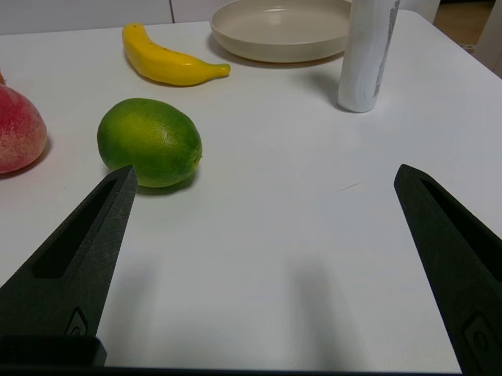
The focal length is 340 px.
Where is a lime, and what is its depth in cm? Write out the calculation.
Position in the image: (147, 133)
Edges: (103, 117), (196, 167)
Apparent span = sqrt((196 - 103)^2 + (167 - 117)^2) = 106 px
Real span ≈ 7.4 cm
Depth = focal length * real span / apparent span = 340 * 7.4 / 106 = 23.7 cm
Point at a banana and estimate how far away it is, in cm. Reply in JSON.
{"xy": [168, 67], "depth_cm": 38.3}
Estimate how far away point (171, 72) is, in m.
0.384
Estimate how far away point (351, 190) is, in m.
0.253
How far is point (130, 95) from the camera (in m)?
0.390
